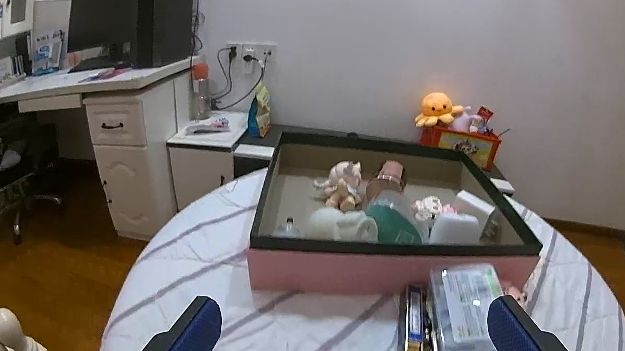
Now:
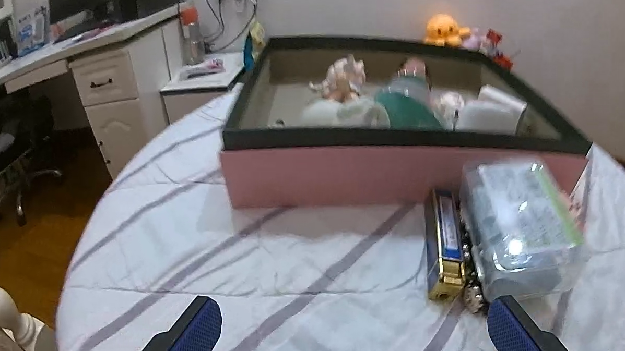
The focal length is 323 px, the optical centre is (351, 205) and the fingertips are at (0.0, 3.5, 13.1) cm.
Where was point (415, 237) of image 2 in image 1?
[390, 321]
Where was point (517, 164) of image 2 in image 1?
[472, 269]
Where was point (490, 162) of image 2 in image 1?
[451, 268]
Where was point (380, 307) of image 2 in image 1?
out of view
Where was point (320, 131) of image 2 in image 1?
[325, 242]
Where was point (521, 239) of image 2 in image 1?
[467, 329]
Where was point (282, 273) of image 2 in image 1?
[291, 343]
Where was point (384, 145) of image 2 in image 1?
[371, 254]
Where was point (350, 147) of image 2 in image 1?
[345, 254]
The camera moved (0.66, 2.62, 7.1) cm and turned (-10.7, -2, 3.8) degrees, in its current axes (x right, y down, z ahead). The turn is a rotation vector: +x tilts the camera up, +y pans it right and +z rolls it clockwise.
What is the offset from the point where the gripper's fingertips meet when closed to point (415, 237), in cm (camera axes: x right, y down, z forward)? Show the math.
In image 1: (390, 321)
Lens distortion: too large to triangulate
Depth by eye ≈ 20.2 cm
Right of the camera = (x − centre x) × depth ÷ focal length = (415 − 351) × 20.2 ÷ 323 = 4.0 cm
Down from the camera = (y − centre y) × depth ÷ focal length = (237 − 205) × 20.2 ÷ 323 = 2.0 cm
From the fingertips = (right, down, depth) − fingertips = (4.0, 2.0, 20.2) − (0.0, 3.5, 13.1) = (4.0, -1.5, 7.1) cm
Between the fingers? no
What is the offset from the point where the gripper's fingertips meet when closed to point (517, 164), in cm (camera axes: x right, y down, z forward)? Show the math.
In image 1: (472, 269)
Lens distortion: too large to triangulate
Depth by eye ≈ 18.3 cm
Right of the camera ≈ 10.5 cm
Down from the camera ≈ -2.6 cm
From the fingertips = (right, down, depth) − fingertips = (10.5, -2.6, 18.3) − (0.0, 3.5, 13.1) = (10.5, -6.1, 5.2) cm
Between the fingers? no
